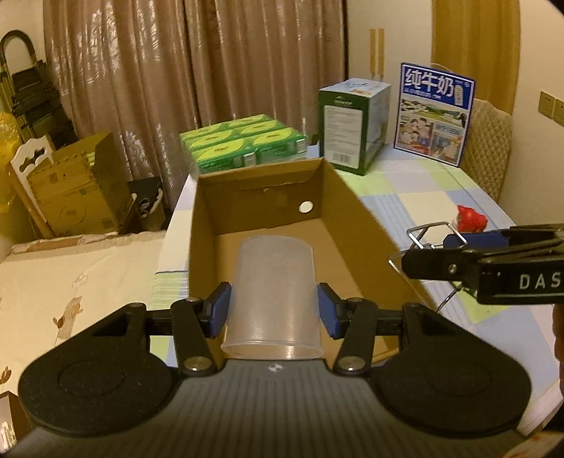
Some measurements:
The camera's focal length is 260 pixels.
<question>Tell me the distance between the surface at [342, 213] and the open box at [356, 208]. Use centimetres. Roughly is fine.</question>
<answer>Somewhere around 5 centimetres.</answer>
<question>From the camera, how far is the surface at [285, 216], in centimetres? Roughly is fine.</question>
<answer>Roughly 48 centimetres.</answer>
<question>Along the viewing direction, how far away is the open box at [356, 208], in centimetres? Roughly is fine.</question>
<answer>That's 34 centimetres.</answer>
